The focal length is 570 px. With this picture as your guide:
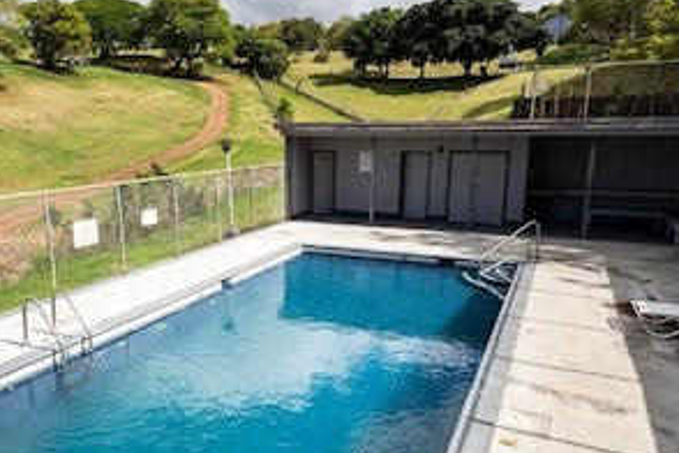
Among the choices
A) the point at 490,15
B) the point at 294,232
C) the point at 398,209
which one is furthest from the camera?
the point at 490,15

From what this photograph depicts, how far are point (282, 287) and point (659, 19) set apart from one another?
46.3 ft

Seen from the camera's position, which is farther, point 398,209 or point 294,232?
point 398,209

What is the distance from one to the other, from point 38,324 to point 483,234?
9775 millimetres

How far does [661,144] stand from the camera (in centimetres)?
1478

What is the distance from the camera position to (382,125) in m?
13.6

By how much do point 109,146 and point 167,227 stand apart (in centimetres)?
1583

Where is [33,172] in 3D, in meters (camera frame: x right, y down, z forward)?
(-12.09, -2.12, 21.15)

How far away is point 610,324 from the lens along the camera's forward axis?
7281 millimetres

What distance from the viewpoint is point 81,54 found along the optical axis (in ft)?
129

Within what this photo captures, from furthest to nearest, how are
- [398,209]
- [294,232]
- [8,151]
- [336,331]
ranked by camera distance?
[8,151] → [398,209] → [294,232] → [336,331]

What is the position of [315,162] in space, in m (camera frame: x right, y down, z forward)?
(-0.80, -1.69, 15.82)

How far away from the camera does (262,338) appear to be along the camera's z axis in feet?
24.8

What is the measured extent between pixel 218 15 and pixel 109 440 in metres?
43.8

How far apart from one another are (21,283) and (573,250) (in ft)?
33.4

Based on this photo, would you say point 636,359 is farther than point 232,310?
No

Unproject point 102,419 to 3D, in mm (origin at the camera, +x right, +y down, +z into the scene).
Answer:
(-2282, 1848, 5130)

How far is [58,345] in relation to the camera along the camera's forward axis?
19.5 ft

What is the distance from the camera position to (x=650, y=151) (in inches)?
585

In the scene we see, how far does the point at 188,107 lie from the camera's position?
32.3 meters

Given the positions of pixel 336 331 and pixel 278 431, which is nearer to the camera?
pixel 278 431

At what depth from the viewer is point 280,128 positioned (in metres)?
13.8

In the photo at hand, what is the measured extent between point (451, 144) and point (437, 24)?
1156 inches
